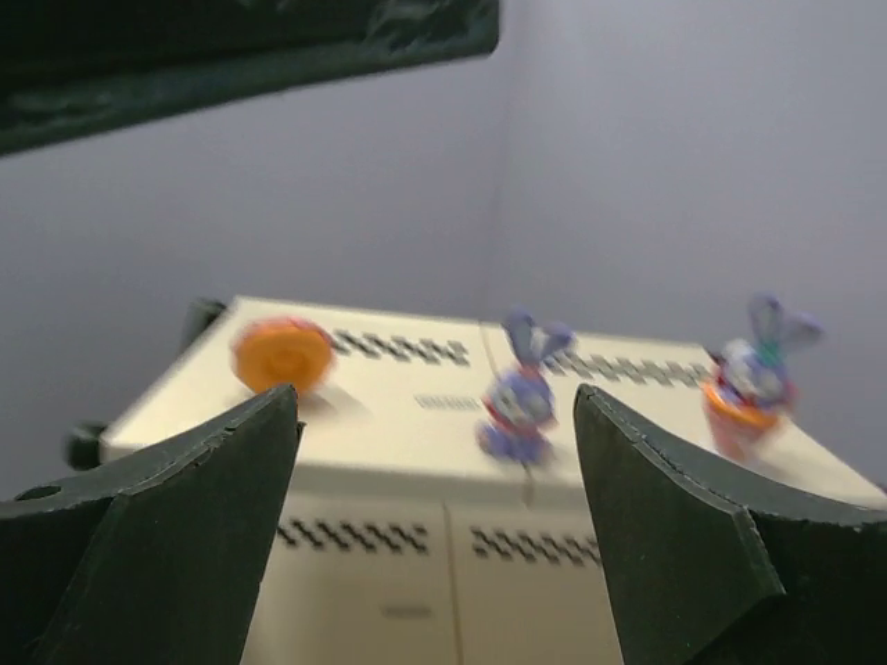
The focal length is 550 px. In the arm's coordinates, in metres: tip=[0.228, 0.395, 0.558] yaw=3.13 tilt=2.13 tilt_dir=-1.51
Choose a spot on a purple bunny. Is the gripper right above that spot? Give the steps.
Purple bunny: pixel (519, 402)
Where the gripper would land: below the picture
Gap right in the picture ≈ 0.048 m
Gap up in the picture ≈ 0.142 m
Picture right, in the arm's axes = (cos(yaw), sin(yaw)) = (cos(3.13), sin(3.13)) = (-1.000, 0.012)
Picture up, in the arm's axes = (-sin(yaw), cos(yaw)) = (-0.012, -1.000)
Move = gap right × picture right + gap up × picture up = 0.048 × (-1.000, 0.012) + 0.142 × (-0.012, -1.000) = (-0.050, -0.141) m
New position = tip + move = (0.228, 0.395) + (-0.050, -0.141) = (0.178, 0.254) m
Length of the move = √((-0.050)² + (-0.141)²) = 0.150 m
Lined up (within 0.02 m)? 0.150 ≥ 0.02, so no
